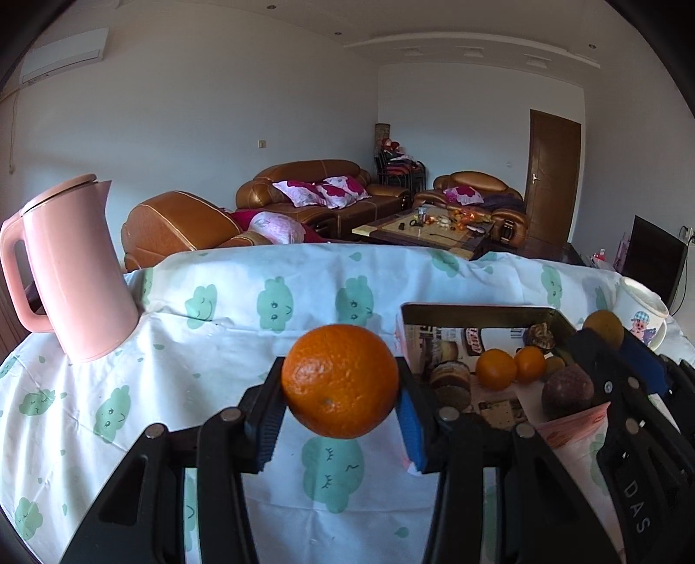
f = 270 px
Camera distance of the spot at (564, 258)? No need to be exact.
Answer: approximately 278 centimeters
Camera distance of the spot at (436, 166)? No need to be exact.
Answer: approximately 377 centimeters
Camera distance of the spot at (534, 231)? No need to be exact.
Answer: approximately 332 centimeters
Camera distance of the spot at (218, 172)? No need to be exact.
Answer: approximately 215 centimeters
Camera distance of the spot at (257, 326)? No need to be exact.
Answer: approximately 29 centimeters
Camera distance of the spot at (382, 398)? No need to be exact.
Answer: approximately 9 centimeters
